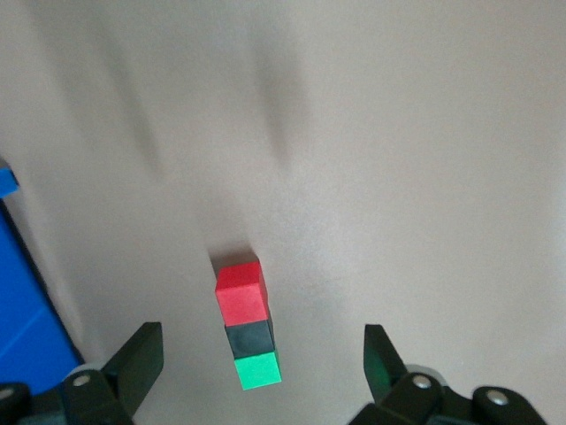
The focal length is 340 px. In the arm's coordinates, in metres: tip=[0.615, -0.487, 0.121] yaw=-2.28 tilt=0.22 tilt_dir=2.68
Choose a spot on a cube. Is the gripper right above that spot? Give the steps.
Cube: pixel (244, 300)
Spot straight below the gripper: (264, 254)
Error right in the image ≈ -0.014 m
Error up in the image ≈ -0.013 m
Image right, in the arm's axes = (cos(yaw), sin(yaw)) = (cos(-2.28), sin(-2.28)) = (-0.651, -0.759)
Image up, in the arm's axes = (-sin(yaw), cos(yaw)) = (0.759, -0.651)
Move = error right · image right + error up · image up = -0.014 · (-0.651, -0.759) + (-0.013) · (0.759, -0.651) = (-0.001, 0.019) m
Goal = tip + move = (0.615, -0.487) + (-0.001, 0.019) = (0.614, -0.468) m
Distance to move = √((-0.001)² + 0.019²) = 0.019 m
Lined up (within 0.02 m)? 0.019 < 0.02, so yes
